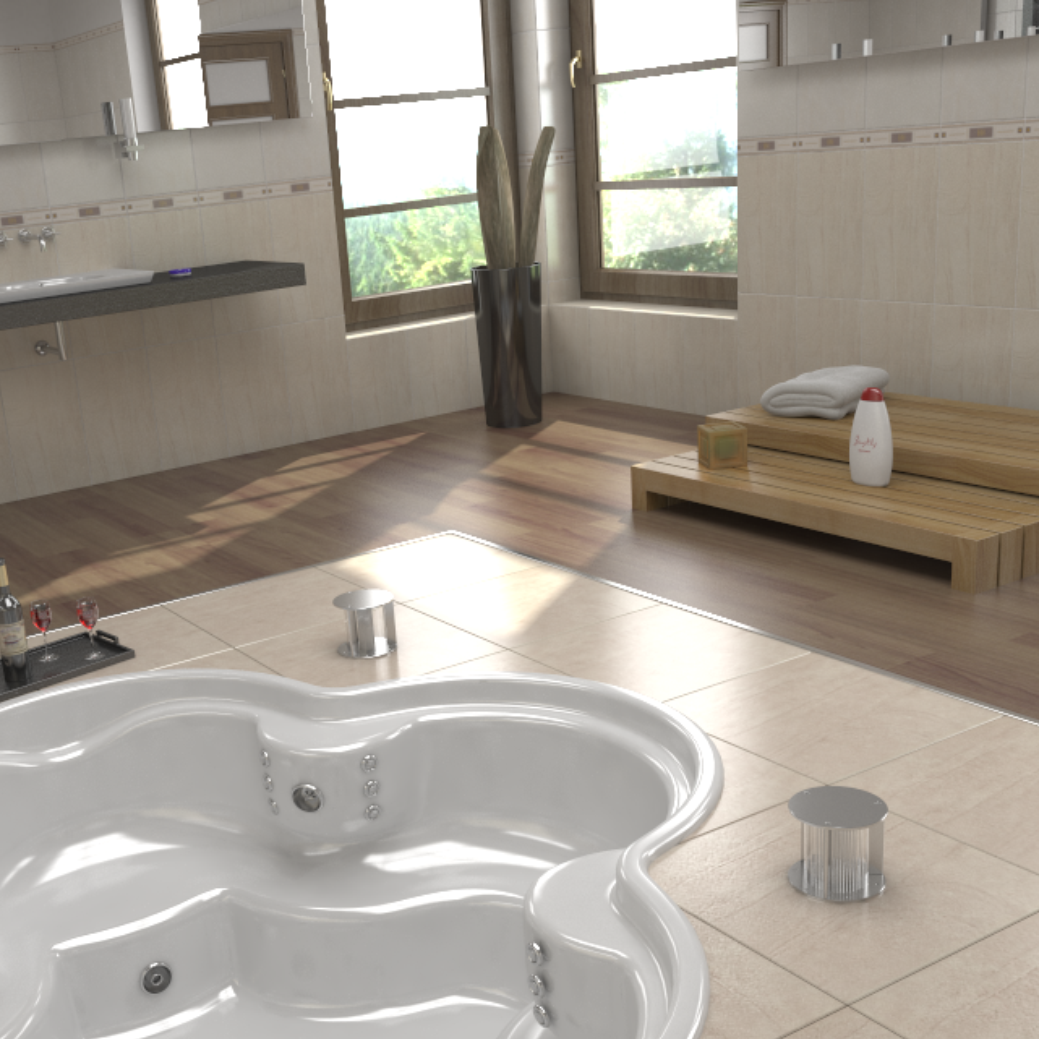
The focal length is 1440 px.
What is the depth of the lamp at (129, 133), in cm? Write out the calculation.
Endpoints: (123, 98), (131, 159)
Physical size ~ 22.8 cm
Apparent size = sqrt((131 - 123)**2 + (159 - 98)**2) = 62 px
Depth = focal length * physical size / apparent size = 1440 * 22.8 / 62 = 529.5 cm
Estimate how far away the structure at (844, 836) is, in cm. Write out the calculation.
Endpoints: (837, 785), (837, 902)
Physical size ~ 18.6 cm
Apparent size = 902 - 785 = 117 px
Depth = focal length * physical size / apparent size = 1440 * 18.6 / 117 = 228.9 cm
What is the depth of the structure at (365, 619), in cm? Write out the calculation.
Endpoints: (364, 589), (364, 658)
Physical size ~ 17.2 cm
Apparent size = 658 - 589 = 69 px
Depth = focal length * physical size / apparent size = 1440 * 17.2 / 69 = 359.0 cm
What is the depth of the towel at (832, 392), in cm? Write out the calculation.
Endpoints: (760, 398), (886, 385)
Physical size ~ 41.5 cm
Apparent size = sqrt((886 - 760)**2 + (398 - 385)**2) = 127 px
Depth = focal length * physical size / apparent size = 1440 * 41.5 / 127 = 470.6 cm
